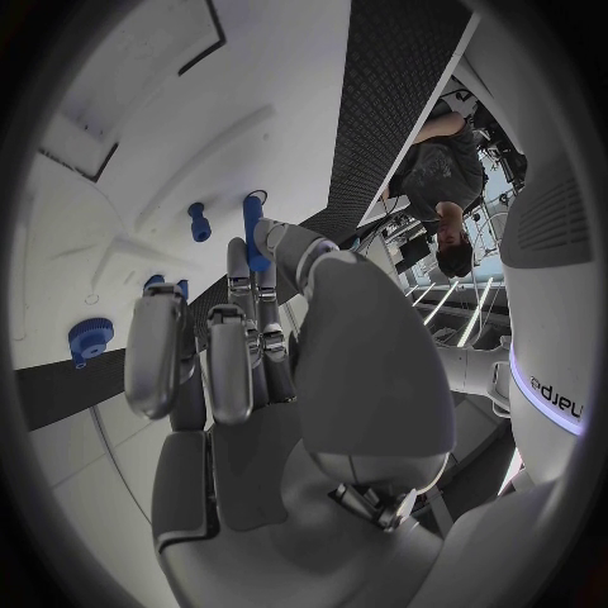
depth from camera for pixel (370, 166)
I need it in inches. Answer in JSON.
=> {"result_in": 7.8}
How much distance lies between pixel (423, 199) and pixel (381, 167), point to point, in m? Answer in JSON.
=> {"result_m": 0.878}
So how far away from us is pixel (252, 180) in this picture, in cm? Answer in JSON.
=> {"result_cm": 11.7}
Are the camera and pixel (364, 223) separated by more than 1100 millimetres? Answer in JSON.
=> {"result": false}
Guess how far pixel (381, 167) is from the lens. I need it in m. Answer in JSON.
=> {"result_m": 0.213}
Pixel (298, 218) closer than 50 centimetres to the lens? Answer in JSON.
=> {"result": true}
